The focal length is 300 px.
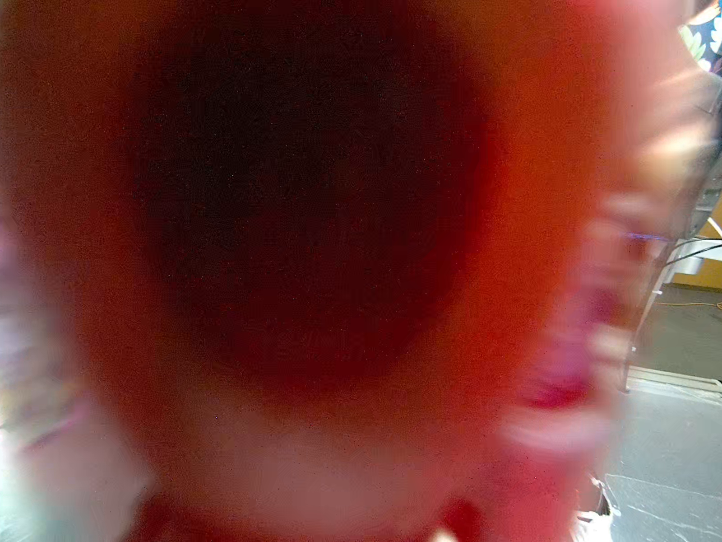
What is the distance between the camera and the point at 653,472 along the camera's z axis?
0.507 meters

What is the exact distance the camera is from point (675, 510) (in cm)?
46.6

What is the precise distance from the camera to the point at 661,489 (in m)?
0.485

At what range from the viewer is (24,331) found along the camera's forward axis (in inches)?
1.92

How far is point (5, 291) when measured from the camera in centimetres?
4.9

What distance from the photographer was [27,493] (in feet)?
0.143

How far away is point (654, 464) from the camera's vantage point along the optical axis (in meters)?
0.518
